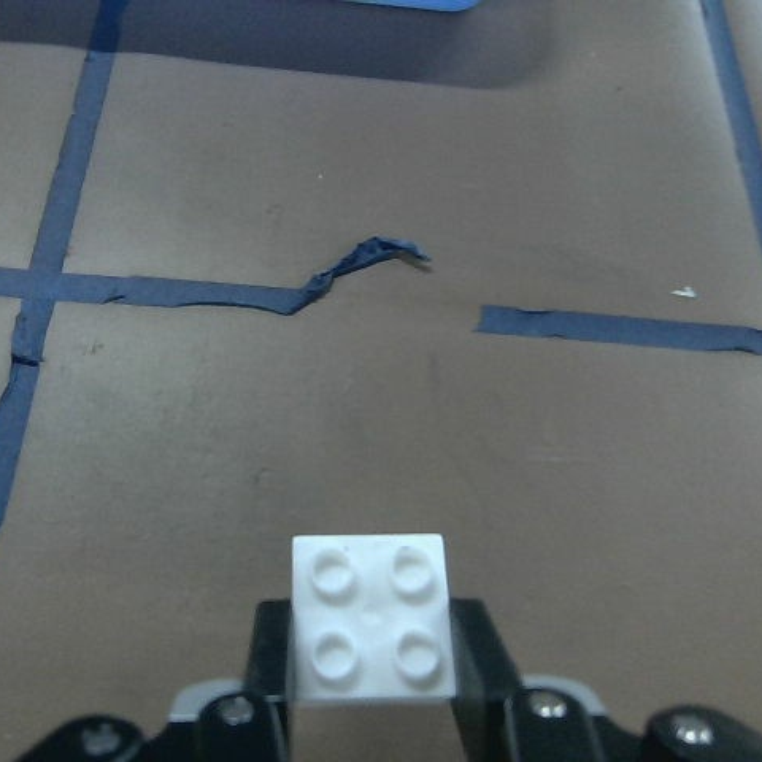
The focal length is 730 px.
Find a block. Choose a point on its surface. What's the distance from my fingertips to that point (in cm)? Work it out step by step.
Where the fingertips would meet: at (371, 652), depth ≈ 16.0 cm
Block: at (370, 610), depth ≈ 14.4 cm
Ahead = object depth - fingertip depth = 14.4 - 16.0 = -1.6 cm
Right of the fingertips ≈ -0.1 cm
Down from the fingertips ≈ -1.4 cm
Total distance = sqrt(ahead^2 + right^2 + down^2) = sqrt((-1.6)^2 + (-0.1)^2 + (-1.4)^2) = 2.1 cm
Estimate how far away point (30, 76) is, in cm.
26.2
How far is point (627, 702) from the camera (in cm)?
18.7
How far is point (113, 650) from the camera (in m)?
0.183
